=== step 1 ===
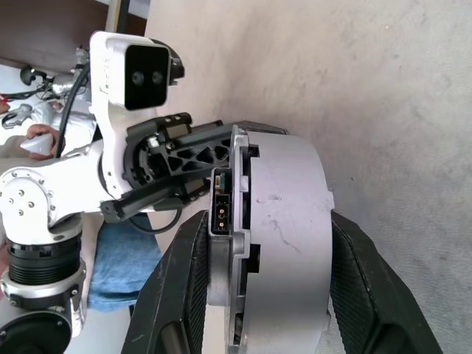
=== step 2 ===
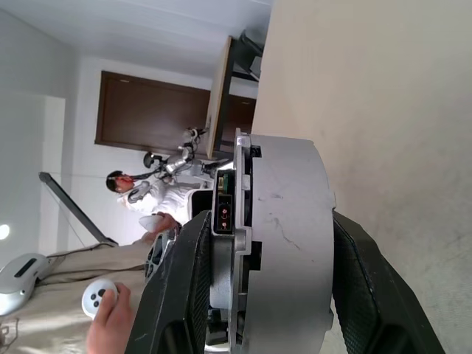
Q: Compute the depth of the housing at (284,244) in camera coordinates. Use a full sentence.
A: The z-distance from the camera to the housing at (284,244) is 0.078 meters.
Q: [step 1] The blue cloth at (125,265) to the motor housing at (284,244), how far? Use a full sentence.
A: A straight line from the blue cloth at (125,265) to the motor housing at (284,244) would be 0.834 meters long.
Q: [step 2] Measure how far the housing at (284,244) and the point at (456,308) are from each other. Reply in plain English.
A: Straight-line distance, the housing at (284,244) to the point at (456,308): 0.124 meters.
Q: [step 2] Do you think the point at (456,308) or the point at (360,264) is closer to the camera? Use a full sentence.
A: Between the point at (456,308) and the point at (360,264), the one more in the foreground is the point at (360,264).
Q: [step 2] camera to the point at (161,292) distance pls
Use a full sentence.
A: The point at (161,292) sits 0.067 meters from the camera.
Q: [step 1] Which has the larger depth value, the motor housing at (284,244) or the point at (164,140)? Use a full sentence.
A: For the motor housing at (284,244) versus the point at (164,140), the deeper object is the point at (164,140).
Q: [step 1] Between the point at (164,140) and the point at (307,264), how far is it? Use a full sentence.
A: A string stretched from the point at (307,264) to the point at (164,140) would measure 0.113 meters.
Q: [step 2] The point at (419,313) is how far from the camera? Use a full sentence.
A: The estimated depth of the point at (419,313) from the camera is 0.063 meters.
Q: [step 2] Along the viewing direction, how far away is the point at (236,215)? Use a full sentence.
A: Relative to the camera, the point at (236,215) sits at a depth of 0.080 meters.
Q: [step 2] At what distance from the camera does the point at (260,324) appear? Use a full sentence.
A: The camera's distance to the point at (260,324) comes out to 0.079 meters.
